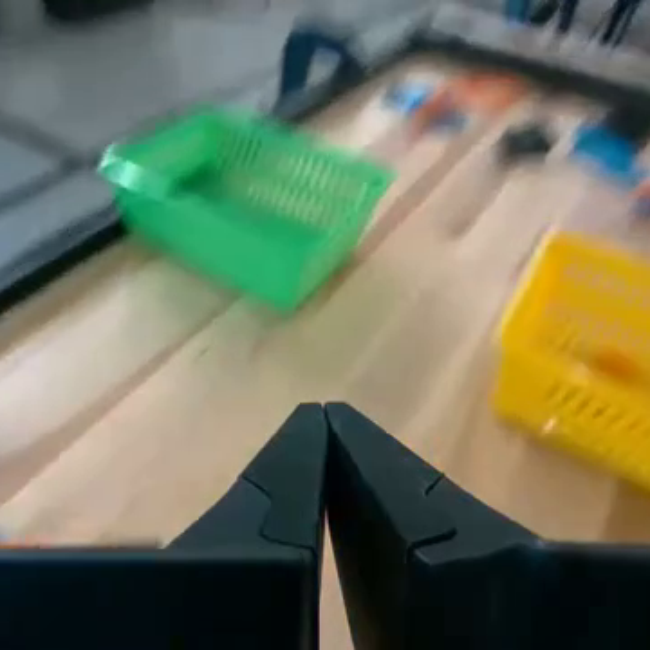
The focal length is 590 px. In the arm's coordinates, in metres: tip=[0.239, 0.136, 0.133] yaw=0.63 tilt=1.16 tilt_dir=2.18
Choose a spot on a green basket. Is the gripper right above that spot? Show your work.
Green basket: at (244, 199)
Going straight down, the gripper lands: below the image
Gap right in the image ≈ -0.028 m
Gap up in the image ≈ 0.313 m
Image right, in the arm's axes = (cos(yaw), sin(yaw)) = (cos(0.63), sin(0.63)) = (0.808, 0.589)
Image up, in the arm's axes = (-sin(yaw), cos(yaw)) = (-0.589, 0.808)
Move = gap right × image right + gap up × image up = -0.028 × (0.808, 0.589) + 0.313 × (-0.589, 0.808) = (-0.207, 0.236) m
Target = tip + move = (0.239, 0.136) + (-0.207, 0.236) = (0.032, 0.372) m
Distance to move = √((-0.207)² + 0.236²) = 0.314 m
Lined up (within 0.02 m)? 0.314 ≥ 0.02, so no
